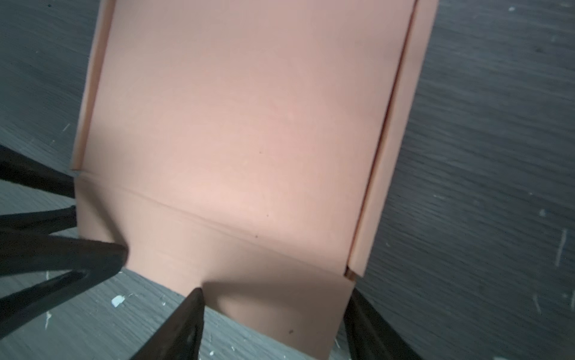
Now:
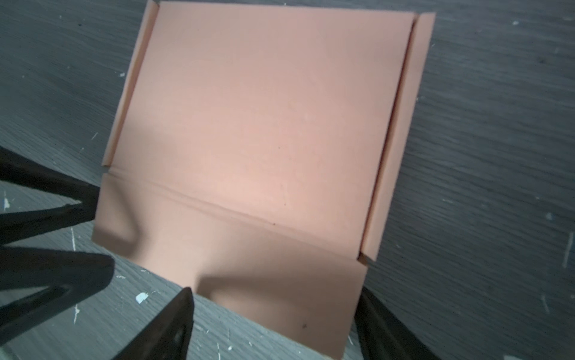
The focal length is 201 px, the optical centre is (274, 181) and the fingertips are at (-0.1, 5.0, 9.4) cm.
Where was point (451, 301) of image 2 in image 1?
[441, 301]
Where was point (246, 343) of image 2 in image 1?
[229, 348]
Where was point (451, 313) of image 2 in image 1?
[442, 315]
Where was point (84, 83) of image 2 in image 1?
[54, 70]
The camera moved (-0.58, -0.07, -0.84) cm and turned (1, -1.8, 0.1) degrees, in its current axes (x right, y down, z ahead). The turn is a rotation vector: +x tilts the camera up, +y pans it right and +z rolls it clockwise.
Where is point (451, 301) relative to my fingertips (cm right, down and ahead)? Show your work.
In image 1: (441, 301)
Lens distortion: small
Without the rotation = (441, 301) rotated by (-1, 1.8, -0.1) degrees = (454, 309)
Shift in y = 309 - 301 = 8 px, too small to triangulate
Depth ≈ 10.7 cm
Right of the camera ≈ 9.4 cm
Down from the camera ≈ 5.9 cm
Offset = (right, down, depth) - fingertips = (9.4, 5.9, 10.7) - (-0.1, 5.0, 9.4) = (9.5, 0.9, 1.3) cm
Between the fingers? no
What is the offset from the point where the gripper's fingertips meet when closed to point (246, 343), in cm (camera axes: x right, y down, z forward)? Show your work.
In image 1: (229, 348)
Lens distortion: small
Without the rotation = (229, 348) rotated by (-1, 1.8, -0.1) degrees = (235, 353)
Shift in x = 235 - 246 = -11 px
Pixels from centre = 235 - 274 = -39 px
Depth = (focal length · move right - pixels from centre · move ahead) / shift = (201 · (-0.58) - (-39) · (-0.84)) / (-11) = (-116.58 - 32.76) / (-11) = -149.34 / (-11) = 13.6 cm
Right of the camera ≈ -1.9 cm
Down from the camera ≈ 10.2 cm
Offset = (right, down, depth) - fingertips = (-1.9, 10.2, 13.6) - (-0.1, 5.0, 9.4) = (-1.8, 5.2, 4.2) cm
Between the fingers? no
